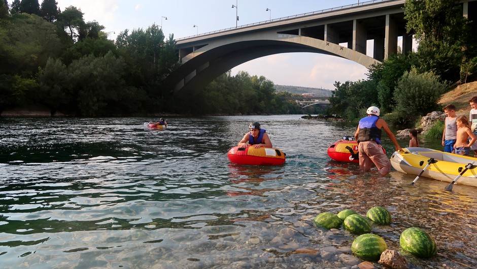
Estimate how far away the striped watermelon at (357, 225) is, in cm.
420.3
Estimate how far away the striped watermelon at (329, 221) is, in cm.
443.0
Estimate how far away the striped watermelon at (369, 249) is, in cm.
352.1
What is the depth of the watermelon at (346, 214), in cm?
453.5
